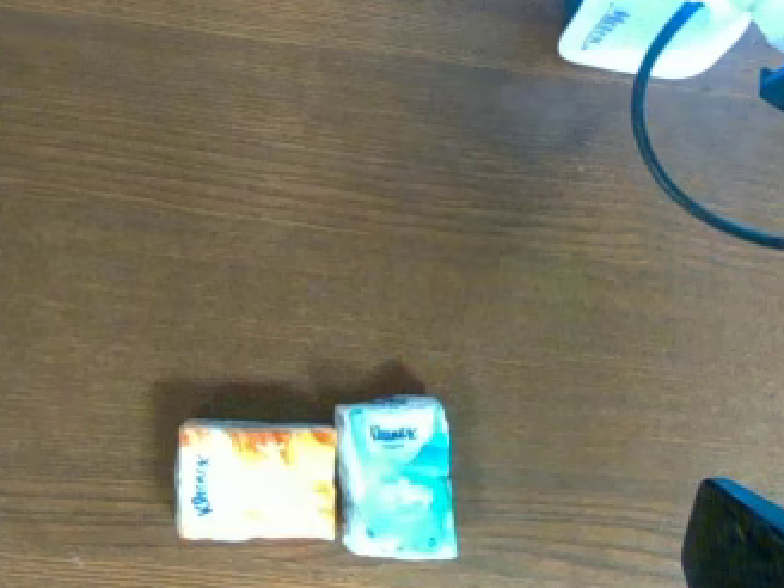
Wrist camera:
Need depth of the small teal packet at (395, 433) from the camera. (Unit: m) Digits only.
0.370

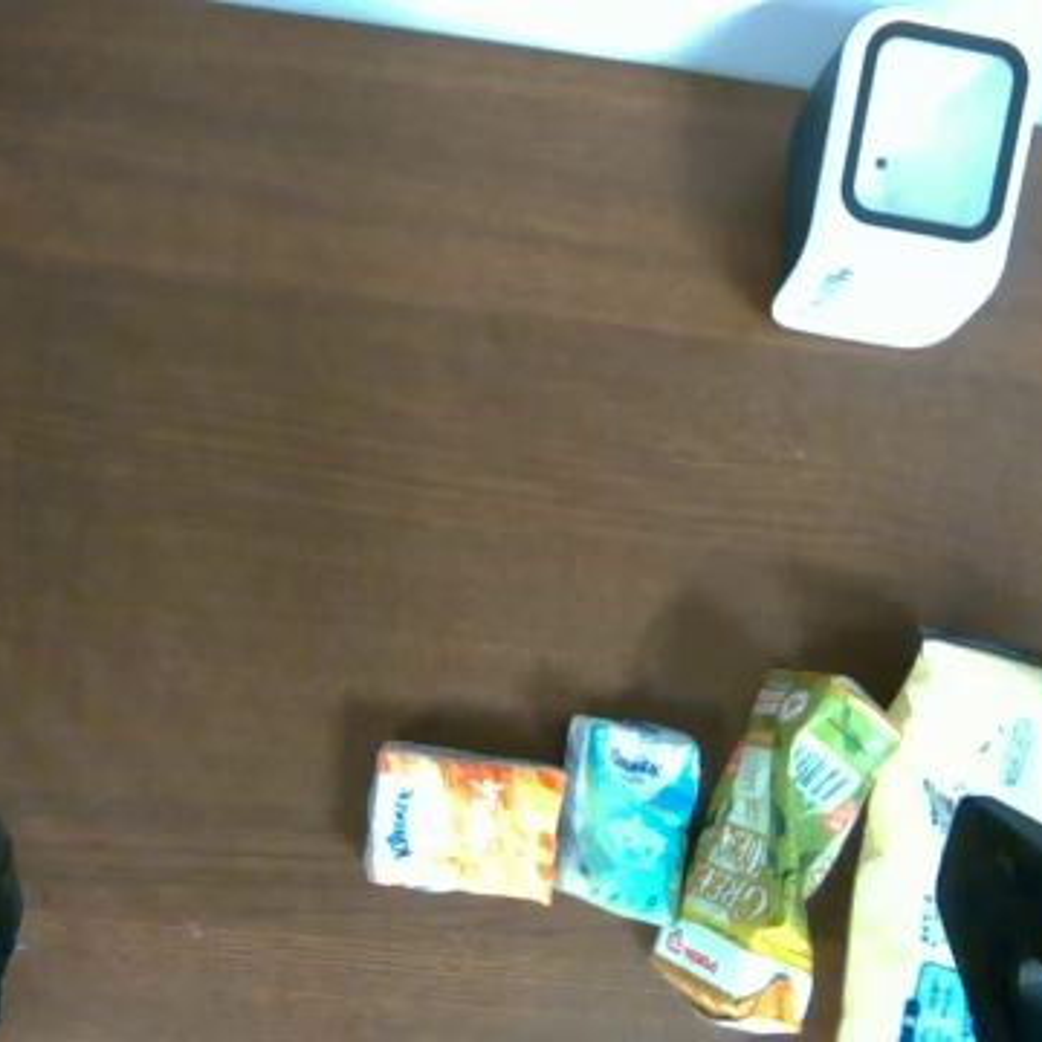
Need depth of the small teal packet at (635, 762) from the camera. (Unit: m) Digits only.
0.375

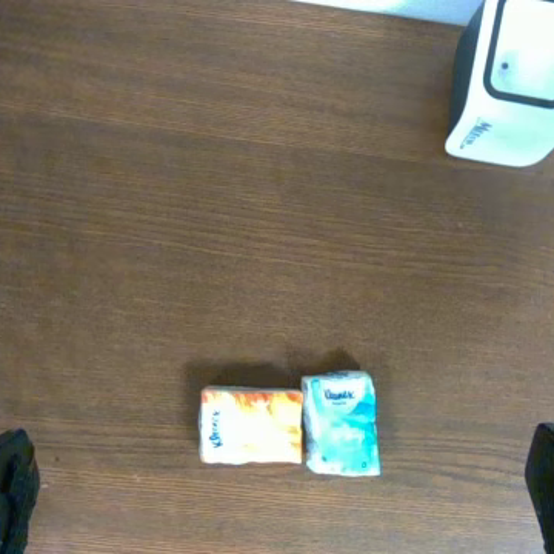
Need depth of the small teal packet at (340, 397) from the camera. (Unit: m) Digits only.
0.369

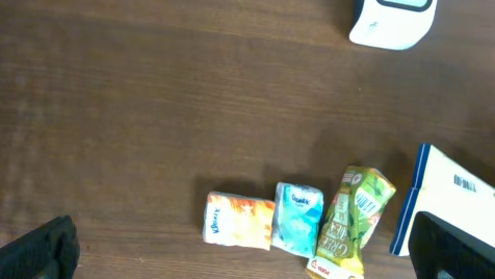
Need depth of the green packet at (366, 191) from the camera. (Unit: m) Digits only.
0.359

